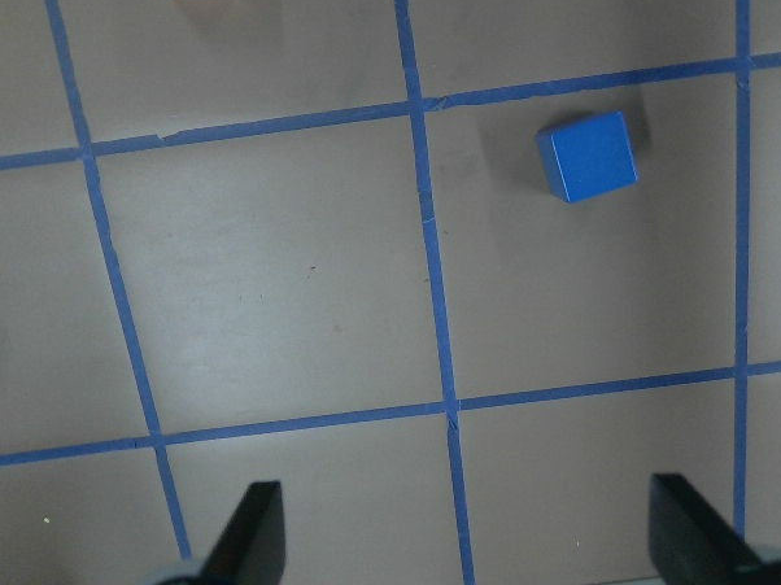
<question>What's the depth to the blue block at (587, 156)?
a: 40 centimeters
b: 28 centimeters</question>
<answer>a</answer>
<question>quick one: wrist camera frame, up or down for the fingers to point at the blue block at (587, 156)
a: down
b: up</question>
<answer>b</answer>
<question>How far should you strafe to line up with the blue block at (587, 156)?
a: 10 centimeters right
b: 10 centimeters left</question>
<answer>a</answer>
